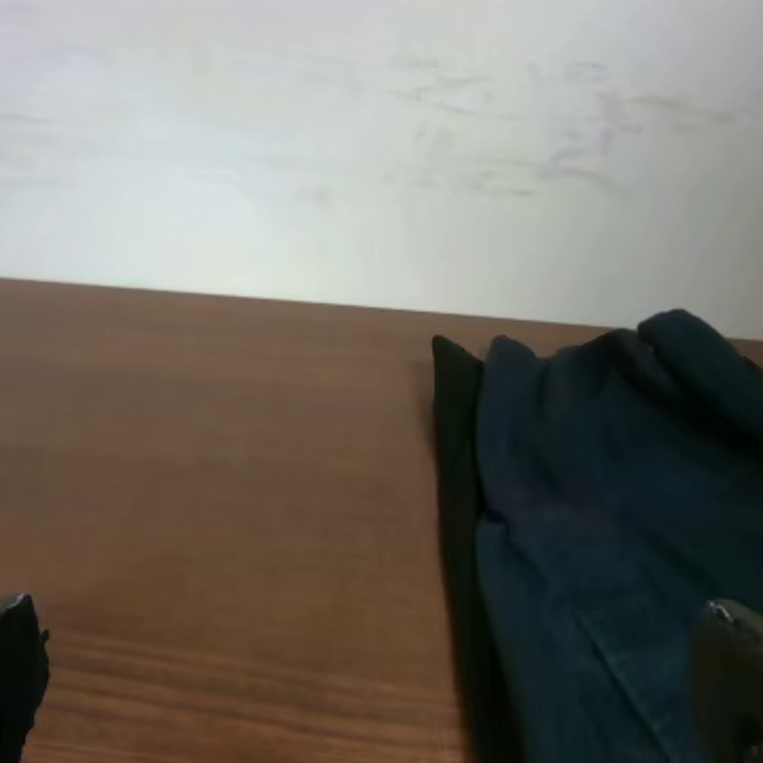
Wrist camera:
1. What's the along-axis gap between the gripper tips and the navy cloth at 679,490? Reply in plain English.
Roughly 10.2 inches ahead of the tips.
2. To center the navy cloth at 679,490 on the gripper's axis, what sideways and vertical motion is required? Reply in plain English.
You'd move 7.0 inches to the right and 5.9 inches down.
